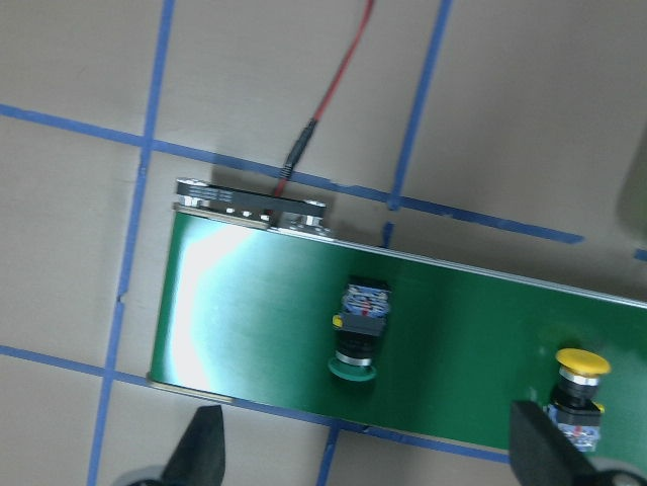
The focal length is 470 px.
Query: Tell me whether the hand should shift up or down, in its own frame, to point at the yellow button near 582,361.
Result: down
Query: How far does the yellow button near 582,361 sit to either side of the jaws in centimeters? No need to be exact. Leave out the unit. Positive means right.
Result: 19
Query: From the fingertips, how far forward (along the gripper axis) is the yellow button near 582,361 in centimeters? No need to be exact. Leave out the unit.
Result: 21
